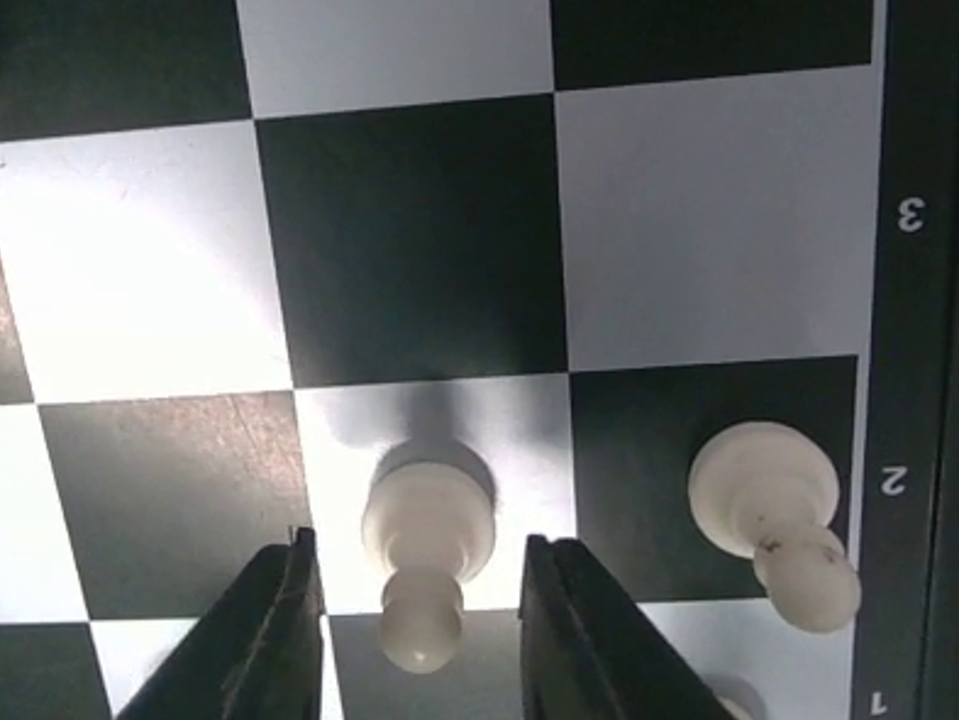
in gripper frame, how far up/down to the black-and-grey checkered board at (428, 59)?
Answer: 47 mm up
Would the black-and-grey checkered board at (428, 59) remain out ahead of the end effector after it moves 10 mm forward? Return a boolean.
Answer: true
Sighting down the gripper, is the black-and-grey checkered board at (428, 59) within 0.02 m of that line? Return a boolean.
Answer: false
